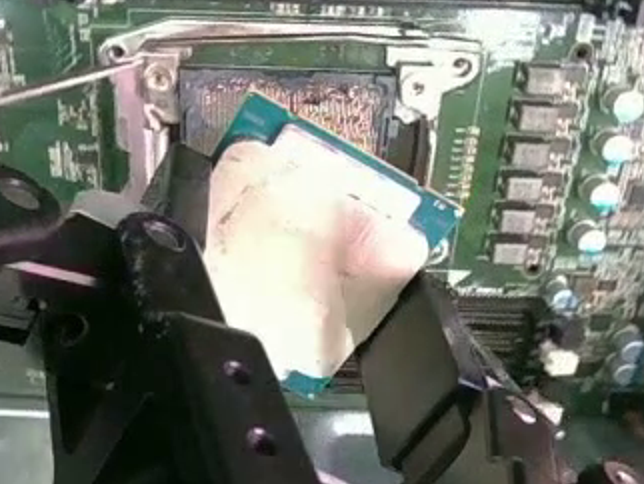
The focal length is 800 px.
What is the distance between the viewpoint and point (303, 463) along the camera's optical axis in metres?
0.080

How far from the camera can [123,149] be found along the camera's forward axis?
0.229m

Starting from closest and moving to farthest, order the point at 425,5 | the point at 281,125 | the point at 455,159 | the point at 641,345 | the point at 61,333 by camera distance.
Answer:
the point at 61,333, the point at 281,125, the point at 425,5, the point at 455,159, the point at 641,345

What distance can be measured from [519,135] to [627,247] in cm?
5.3

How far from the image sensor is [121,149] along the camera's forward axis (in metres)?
0.229

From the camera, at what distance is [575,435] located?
27.6cm

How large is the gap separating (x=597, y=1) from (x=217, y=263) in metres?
0.128

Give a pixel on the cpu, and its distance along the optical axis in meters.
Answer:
(321, 245), 0.151 meters

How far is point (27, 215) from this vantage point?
102mm

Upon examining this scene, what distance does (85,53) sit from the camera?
0.710 ft

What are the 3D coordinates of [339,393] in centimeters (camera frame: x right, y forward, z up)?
(0.5, 27.0, -5.2)

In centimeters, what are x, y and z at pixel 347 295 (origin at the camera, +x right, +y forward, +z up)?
(0.5, 15.6, -1.1)

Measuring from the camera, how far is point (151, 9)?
0.212 m

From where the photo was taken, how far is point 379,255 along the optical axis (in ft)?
0.500

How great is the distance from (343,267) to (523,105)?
0.322ft

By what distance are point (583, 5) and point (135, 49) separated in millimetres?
119

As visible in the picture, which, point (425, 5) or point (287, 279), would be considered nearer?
point (287, 279)

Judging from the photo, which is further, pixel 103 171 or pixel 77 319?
pixel 103 171
